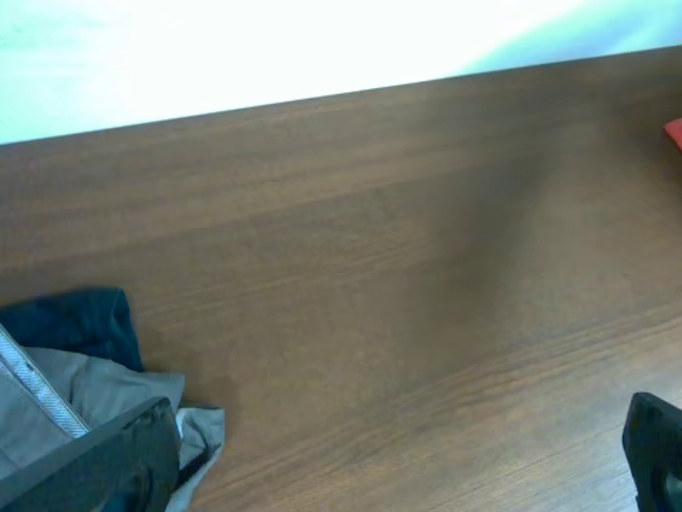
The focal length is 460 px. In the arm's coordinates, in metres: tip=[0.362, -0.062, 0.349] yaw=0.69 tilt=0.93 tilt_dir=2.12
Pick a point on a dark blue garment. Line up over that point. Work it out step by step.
Dark blue garment: pixel (77, 320)
Going straight down, the gripper lands at: (328, 470)
Gap right in the picture: about -0.233 m
Gap up in the picture: about 0.117 m
Picture right, in the arm's axes = (cos(yaw), sin(yaw)) = (cos(0.69), sin(0.69)) = (0.771, 0.637)
Picture up, in the arm's axes = (-sin(yaw), cos(yaw)) = (-0.637, 0.771)
Move = gap right * picture right + gap up * picture up = -0.233 * (0.771, 0.637) + 0.117 * (-0.637, 0.771) = (-0.254, -0.058) m
Goal = tip + move = (0.362, -0.062) + (-0.254, -0.058) = (0.108, -0.120) m
Distance to move = sqrt((-0.254)^2 + (-0.058)^2) = 0.261 m
Lined up before moving (within 0.02 m)? 0.261 >= 0.02, so no
